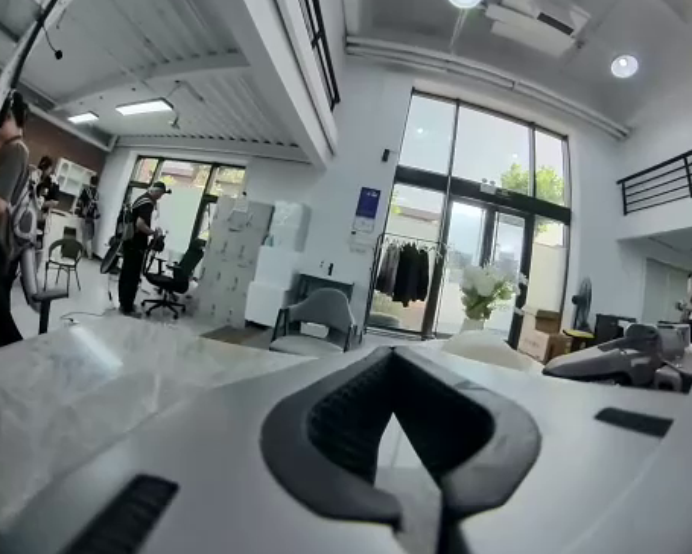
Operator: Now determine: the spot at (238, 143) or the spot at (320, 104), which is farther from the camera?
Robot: spot at (238, 143)
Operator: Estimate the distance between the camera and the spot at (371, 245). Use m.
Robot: 3.31
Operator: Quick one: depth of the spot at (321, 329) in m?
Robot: 3.13
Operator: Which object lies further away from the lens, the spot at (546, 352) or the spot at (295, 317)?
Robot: spot at (546, 352)
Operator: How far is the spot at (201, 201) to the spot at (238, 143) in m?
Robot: 1.28
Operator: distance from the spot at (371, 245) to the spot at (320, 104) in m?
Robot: 1.99
